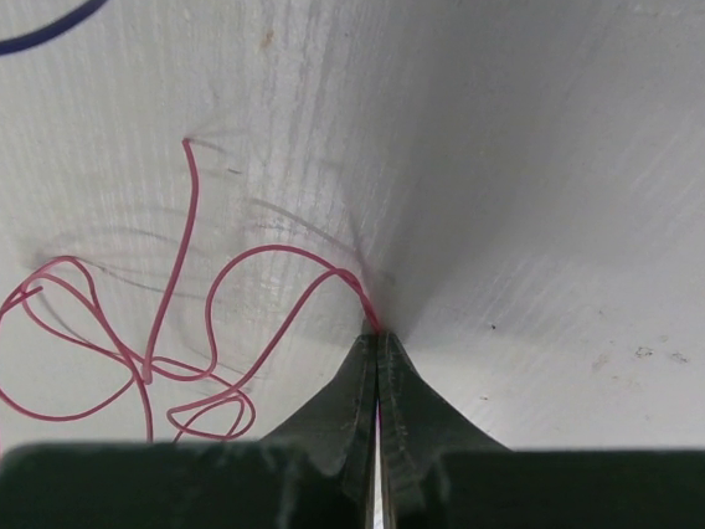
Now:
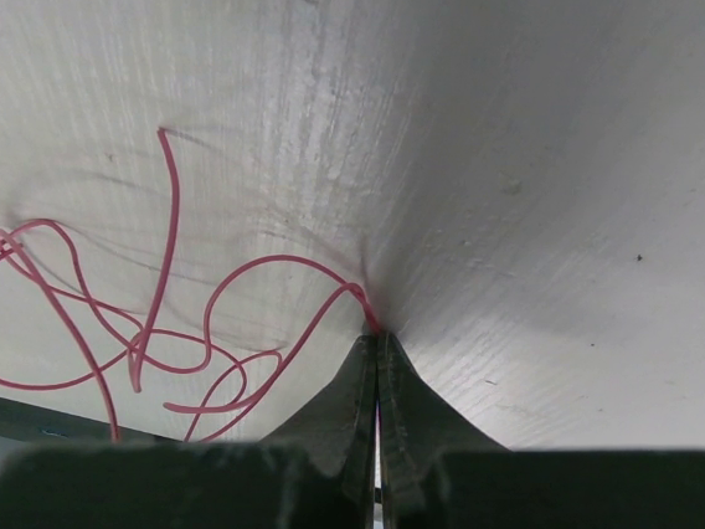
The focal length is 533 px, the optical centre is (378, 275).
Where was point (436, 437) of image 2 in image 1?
on the gripper
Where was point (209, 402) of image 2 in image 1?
hidden
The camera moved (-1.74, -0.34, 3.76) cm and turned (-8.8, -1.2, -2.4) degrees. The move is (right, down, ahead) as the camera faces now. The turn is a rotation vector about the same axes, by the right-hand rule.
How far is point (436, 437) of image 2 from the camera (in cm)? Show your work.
In image 1: it moves with the camera, so can't triangulate
Estimated depth ≈ 7.6 cm
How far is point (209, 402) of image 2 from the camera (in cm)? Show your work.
In image 1: hidden, so can't triangulate
Estimated depth ≈ 22.2 cm
